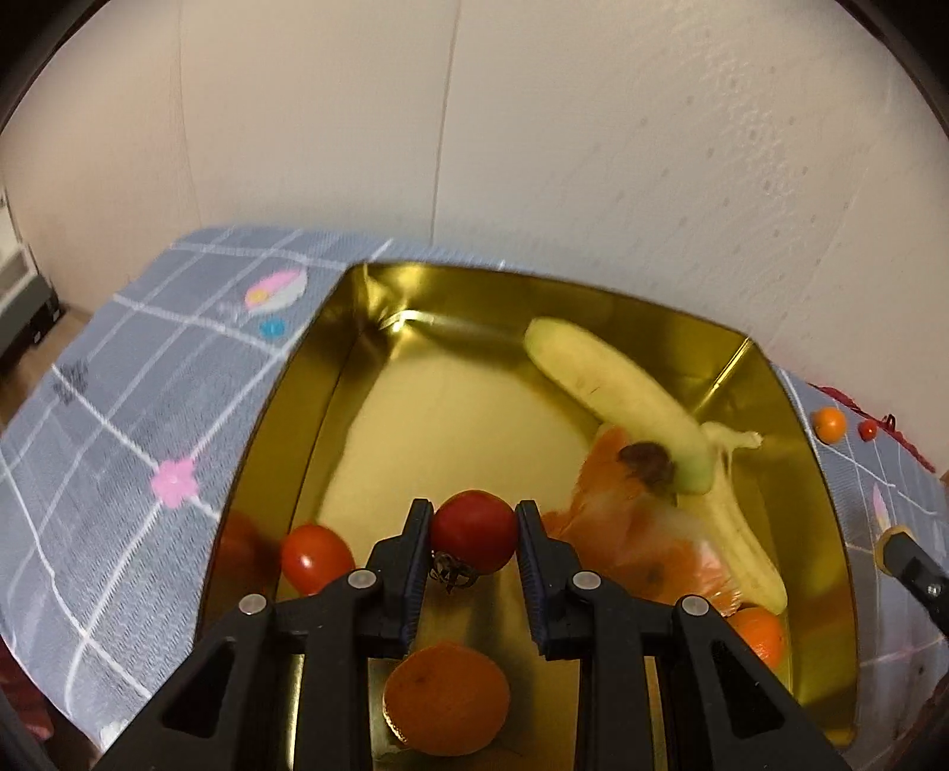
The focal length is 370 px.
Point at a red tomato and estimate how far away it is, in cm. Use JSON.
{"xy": [473, 538], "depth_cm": 10.4}
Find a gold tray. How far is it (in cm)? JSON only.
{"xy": [765, 380], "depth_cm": 18.5}
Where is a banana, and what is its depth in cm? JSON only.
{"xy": [611, 392], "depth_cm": 17.2}
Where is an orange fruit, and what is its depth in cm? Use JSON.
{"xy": [448, 700], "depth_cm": 8.3}
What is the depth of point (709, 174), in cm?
21.1
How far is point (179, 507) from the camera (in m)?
0.134
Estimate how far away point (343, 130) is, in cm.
26.2
